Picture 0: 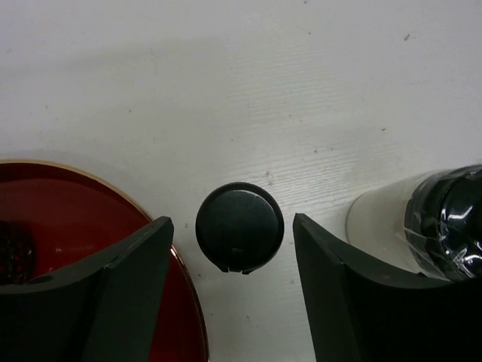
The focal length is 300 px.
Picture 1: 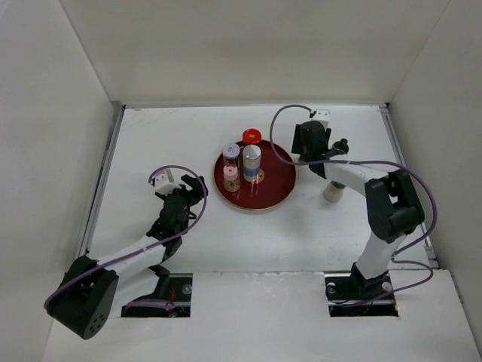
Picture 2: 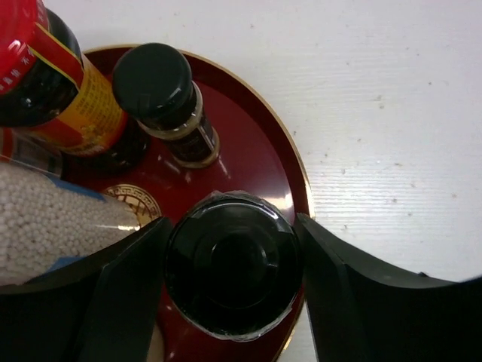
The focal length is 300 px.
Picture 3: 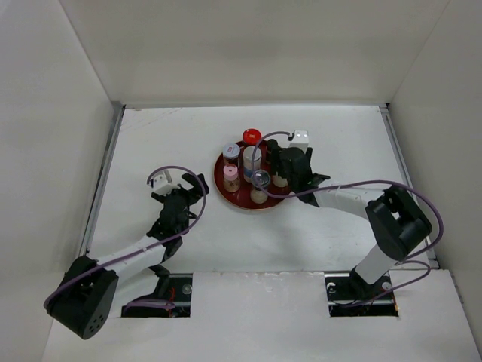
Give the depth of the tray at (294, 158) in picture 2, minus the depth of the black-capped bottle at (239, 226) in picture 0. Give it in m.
0.082 metres
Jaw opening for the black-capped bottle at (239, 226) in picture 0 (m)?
Approximately 0.041 metres
